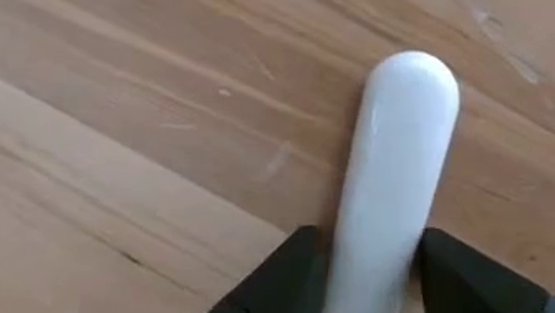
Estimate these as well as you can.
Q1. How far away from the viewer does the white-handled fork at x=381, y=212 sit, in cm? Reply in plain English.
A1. From the viewpoint of this photo, the white-handled fork at x=381, y=212 is 9.2 cm away.

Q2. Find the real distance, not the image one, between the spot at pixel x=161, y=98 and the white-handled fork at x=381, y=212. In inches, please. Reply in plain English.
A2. The estimated distance from the white-handled fork at x=381, y=212 to the spot at pixel x=161, y=98 is 1.7 in.

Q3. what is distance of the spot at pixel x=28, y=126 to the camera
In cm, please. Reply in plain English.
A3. The z-distance from the camera to the spot at pixel x=28, y=126 is 9.9 cm.

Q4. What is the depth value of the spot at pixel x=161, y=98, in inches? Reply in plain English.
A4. The estimated depth of the spot at pixel x=161, y=98 from the camera is 3.8 in.

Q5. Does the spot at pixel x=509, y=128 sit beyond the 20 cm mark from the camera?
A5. No

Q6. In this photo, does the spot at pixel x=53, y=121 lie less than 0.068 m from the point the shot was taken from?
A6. No

